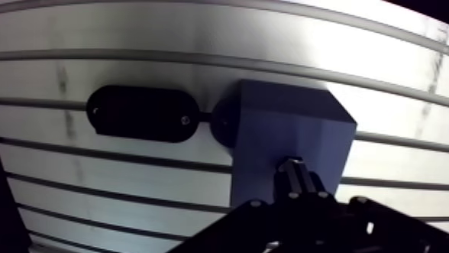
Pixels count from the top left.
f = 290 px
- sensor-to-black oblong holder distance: 9.2 inches
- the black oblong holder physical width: 1.7 inches
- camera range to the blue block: 7.1 inches
